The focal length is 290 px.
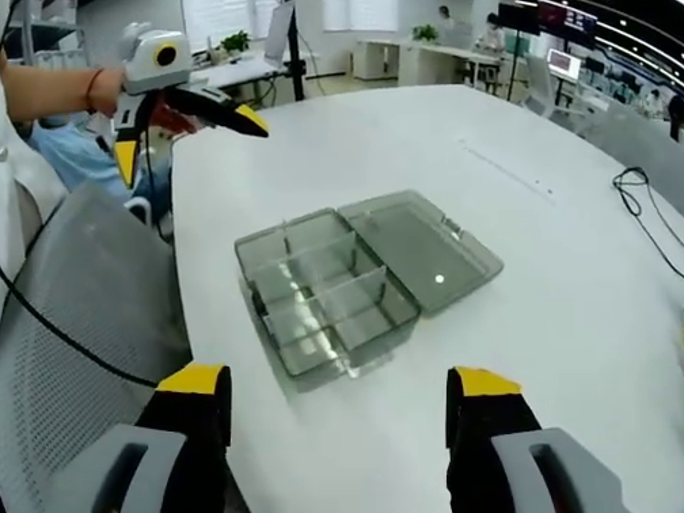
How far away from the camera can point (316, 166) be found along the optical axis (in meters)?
0.480

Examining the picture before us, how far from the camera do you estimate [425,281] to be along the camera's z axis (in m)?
0.264

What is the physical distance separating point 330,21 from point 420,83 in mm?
2177

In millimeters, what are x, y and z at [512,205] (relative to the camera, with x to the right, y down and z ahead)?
(269, -77, 391)

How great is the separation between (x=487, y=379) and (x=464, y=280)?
0.192 metres

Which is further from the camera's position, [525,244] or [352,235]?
[525,244]

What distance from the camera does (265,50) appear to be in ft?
2.954

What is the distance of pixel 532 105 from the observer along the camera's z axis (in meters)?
1.636

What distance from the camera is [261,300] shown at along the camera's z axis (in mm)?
233

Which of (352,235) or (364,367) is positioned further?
(352,235)

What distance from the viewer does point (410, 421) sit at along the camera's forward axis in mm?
196

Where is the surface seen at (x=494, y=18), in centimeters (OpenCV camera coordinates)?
(198.1, -300.7, 231.2)

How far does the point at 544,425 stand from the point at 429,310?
0.522 feet

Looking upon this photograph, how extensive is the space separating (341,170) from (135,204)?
2.343ft

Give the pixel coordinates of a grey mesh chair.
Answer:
(82, 360)

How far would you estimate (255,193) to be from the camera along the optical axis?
42.7cm

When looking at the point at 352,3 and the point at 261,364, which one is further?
the point at 352,3

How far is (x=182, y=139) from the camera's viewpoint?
0.650 meters
